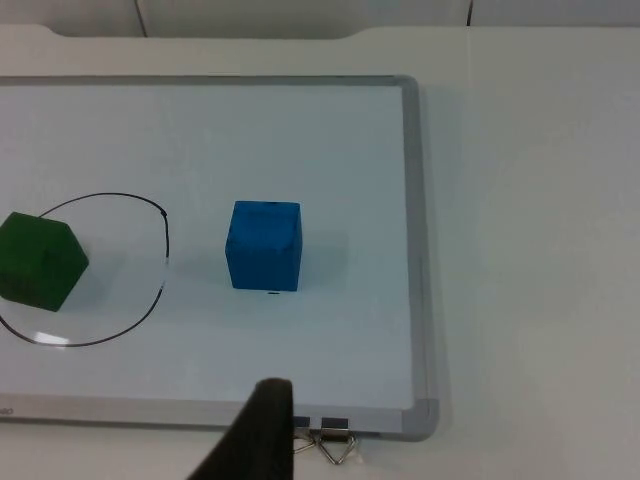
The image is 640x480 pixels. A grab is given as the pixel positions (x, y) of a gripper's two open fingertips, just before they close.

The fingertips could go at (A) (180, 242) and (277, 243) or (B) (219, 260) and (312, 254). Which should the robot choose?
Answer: B

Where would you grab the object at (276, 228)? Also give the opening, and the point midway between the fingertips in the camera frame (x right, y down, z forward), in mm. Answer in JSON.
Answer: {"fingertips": [[221, 248], [313, 252]], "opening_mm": 73, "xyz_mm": [-40, -5, 474]}

